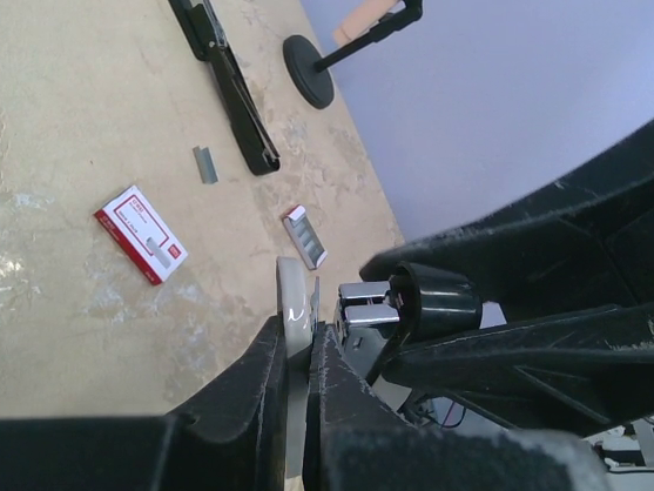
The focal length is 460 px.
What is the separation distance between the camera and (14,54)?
30.9cm

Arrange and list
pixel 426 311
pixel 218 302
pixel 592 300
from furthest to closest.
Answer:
pixel 218 302 > pixel 592 300 > pixel 426 311

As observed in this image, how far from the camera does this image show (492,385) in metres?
0.148

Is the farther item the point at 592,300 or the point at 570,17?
the point at 570,17

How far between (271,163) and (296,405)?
0.403 metres

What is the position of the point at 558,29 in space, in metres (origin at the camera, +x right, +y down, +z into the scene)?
(0.349, -0.325, 0.689)

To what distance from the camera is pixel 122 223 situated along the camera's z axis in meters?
0.327

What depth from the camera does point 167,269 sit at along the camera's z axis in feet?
1.145

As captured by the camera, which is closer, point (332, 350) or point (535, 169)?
point (332, 350)

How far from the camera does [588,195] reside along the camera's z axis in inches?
5.94

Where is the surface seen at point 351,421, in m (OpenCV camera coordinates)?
(0.004, 0.028, 0.073)

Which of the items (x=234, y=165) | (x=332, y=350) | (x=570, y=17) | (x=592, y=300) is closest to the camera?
(x=332, y=350)

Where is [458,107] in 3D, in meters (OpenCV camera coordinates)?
(0.223, -0.234, 0.780)

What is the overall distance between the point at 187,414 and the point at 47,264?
0.259 m

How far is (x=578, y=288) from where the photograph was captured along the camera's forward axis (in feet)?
0.563

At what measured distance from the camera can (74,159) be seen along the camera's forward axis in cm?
32.3

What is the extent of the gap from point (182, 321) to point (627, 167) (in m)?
0.311

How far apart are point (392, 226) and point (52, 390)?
64.2 cm

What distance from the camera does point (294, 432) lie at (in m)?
0.120

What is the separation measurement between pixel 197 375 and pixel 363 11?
0.527 m

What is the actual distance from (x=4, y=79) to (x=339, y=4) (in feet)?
2.084

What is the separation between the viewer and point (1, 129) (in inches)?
11.26

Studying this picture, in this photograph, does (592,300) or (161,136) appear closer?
(592,300)
